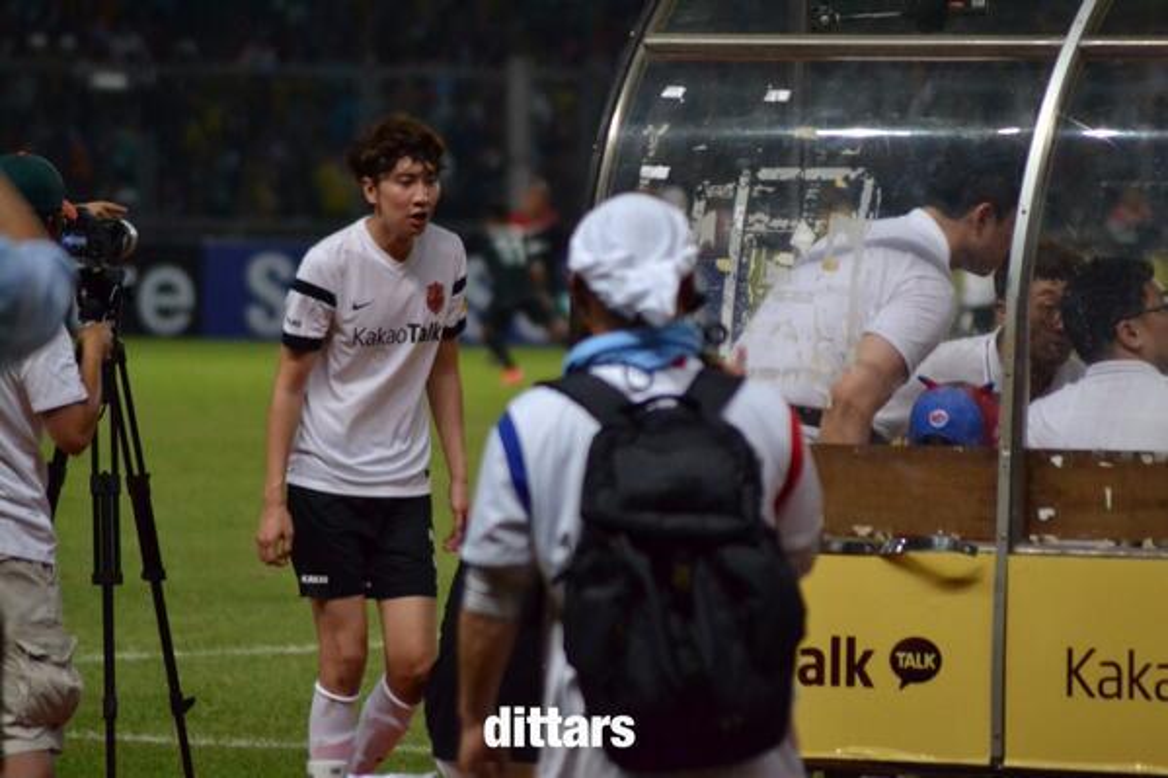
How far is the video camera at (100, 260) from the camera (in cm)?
1606.2
